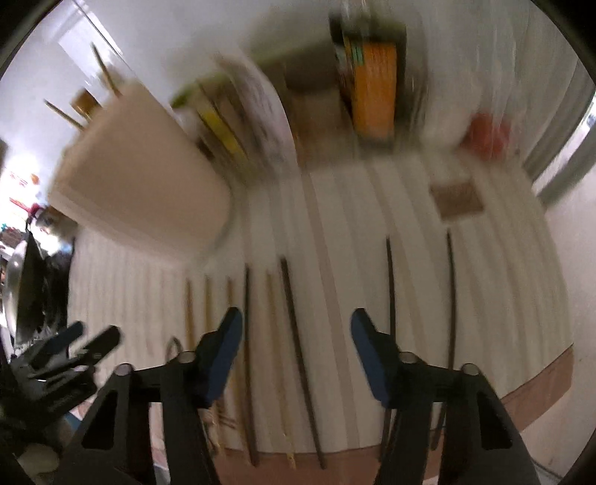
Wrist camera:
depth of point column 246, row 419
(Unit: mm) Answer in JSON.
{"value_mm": 186}
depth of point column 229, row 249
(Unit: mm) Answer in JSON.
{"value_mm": 247}
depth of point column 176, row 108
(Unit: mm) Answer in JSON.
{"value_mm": 189}
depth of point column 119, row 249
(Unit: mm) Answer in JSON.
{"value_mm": 300}
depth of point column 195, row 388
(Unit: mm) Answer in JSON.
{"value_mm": 64}
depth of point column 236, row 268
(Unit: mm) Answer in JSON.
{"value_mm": 239}
